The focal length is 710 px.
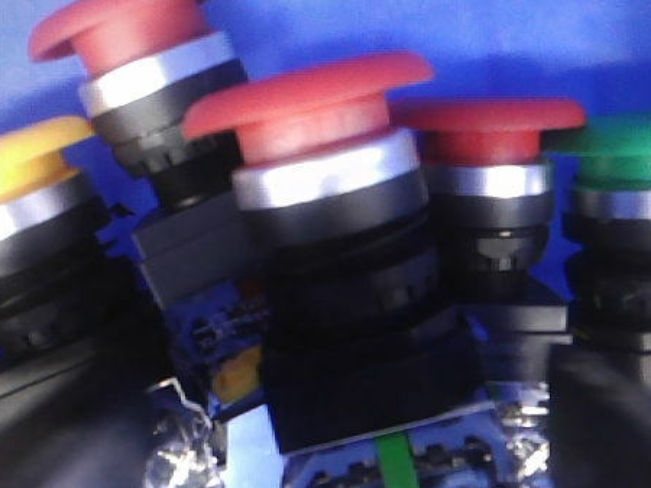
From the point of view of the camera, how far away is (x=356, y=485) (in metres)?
0.106

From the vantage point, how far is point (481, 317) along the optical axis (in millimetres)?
131

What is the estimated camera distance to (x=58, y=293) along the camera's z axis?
0.123 meters

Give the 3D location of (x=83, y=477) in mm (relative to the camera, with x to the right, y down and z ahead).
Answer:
(-31, 30, 92)

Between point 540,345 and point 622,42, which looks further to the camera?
point 622,42

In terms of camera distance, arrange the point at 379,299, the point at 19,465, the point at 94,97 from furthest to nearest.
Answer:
the point at 94,97 → the point at 379,299 → the point at 19,465

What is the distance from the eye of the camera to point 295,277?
10.3cm

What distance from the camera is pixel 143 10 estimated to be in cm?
11.4

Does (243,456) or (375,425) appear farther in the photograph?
(243,456)

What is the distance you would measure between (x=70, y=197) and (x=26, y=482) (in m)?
0.058

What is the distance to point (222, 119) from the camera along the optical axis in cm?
9.7

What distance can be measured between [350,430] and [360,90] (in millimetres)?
48

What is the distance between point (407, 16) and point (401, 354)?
0.258 feet

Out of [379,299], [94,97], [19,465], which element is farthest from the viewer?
[94,97]

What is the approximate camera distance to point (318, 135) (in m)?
0.098

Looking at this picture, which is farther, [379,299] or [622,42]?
[622,42]

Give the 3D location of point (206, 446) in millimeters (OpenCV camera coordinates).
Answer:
(-22, 37, 133)

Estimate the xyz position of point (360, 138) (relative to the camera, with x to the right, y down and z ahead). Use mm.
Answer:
(5, -15, 98)

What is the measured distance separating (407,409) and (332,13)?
84 millimetres

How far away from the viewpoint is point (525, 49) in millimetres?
151

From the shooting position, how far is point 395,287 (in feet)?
0.331

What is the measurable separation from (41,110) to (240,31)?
4.3 cm
